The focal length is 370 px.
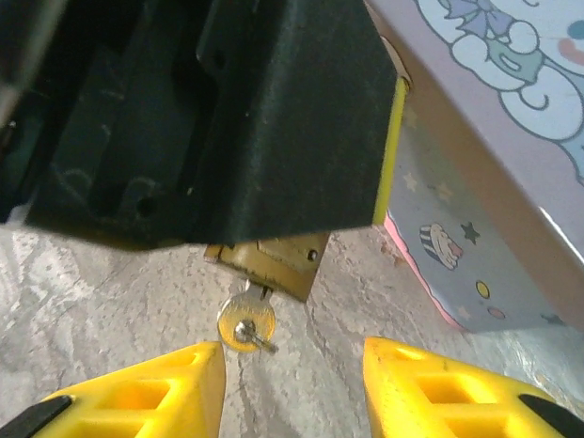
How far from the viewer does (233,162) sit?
0.053 metres

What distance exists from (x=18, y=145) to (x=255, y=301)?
2.35 inches

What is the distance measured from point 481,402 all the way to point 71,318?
13.2 centimetres

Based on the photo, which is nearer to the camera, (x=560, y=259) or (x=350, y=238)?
(x=560, y=259)

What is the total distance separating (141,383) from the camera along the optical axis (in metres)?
0.071

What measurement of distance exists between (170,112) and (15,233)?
0.419 feet

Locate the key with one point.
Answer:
(244, 323)

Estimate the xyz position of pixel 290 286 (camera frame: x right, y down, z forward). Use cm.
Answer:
(0.0, 1.6, 8.9)

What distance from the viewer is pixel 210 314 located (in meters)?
0.136

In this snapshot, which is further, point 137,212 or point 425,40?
point 425,40

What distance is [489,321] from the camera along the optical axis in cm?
12.3

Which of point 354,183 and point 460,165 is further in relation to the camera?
point 460,165

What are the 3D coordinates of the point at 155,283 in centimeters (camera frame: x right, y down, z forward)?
(-5.2, 2.4, 13.8)

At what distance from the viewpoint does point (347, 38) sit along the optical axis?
6.7 centimetres

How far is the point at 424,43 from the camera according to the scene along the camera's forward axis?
9.2 centimetres

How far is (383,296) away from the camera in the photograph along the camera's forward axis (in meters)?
0.143

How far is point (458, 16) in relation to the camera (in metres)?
0.092

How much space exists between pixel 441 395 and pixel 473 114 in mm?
64
